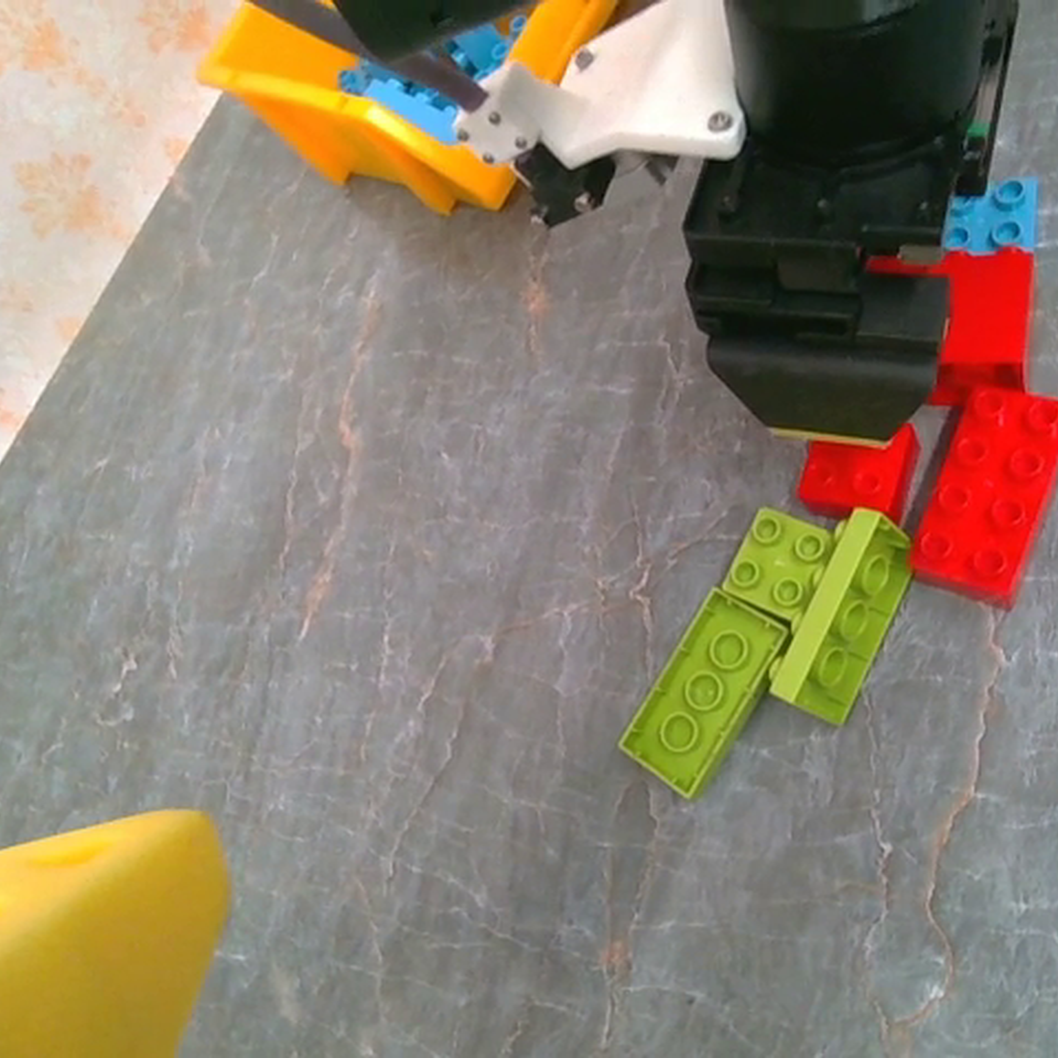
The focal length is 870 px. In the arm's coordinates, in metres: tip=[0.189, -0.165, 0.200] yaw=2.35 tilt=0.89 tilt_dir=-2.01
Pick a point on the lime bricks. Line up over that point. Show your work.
Lime bricks: at (772, 640)
Spot straight below the gripper: (911, 854)
Error right in the picture: about -0.036 m
Error up in the picture: about 0.067 m
Picture right, in the arm's axes = (cos(yaw), sin(yaw)) = (cos(2.35), sin(2.35)) = (-0.703, 0.711)
Picture up, in the arm's axes = (-sin(yaw), cos(yaw)) = (-0.711, -0.703)
Move = error right * picture right + error up * picture up = -0.036 * (-0.703, 0.711) + 0.067 * (-0.711, -0.703) = (-0.022, -0.073) m
New position = tip + move = (0.189, -0.165) + (-0.022, -0.073) = (0.167, -0.238) m
Distance to move = sqrt((-0.022)^2 + (-0.073)^2) = 0.076 m
Lined up before moving (within 0.02 m)? 0.076 >= 0.02, so no
